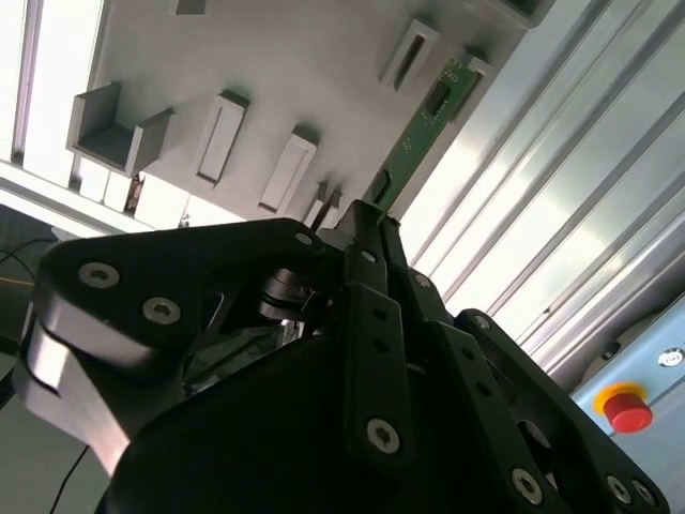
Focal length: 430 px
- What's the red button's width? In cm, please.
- 2.7 cm
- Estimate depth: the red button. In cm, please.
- 29.9 cm
